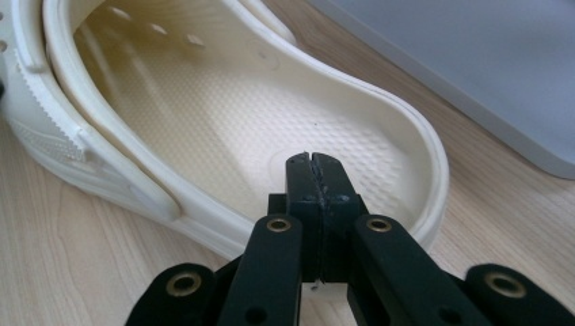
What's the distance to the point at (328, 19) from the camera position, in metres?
roughly 0.215 metres
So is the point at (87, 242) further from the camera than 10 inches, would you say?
no
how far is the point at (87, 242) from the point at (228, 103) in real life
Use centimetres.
roughly 10.8 centimetres
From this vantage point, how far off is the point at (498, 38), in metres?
roughly 0.179 metres
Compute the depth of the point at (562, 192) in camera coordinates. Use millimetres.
roughly 143 millimetres
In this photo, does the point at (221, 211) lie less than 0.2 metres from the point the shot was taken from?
yes
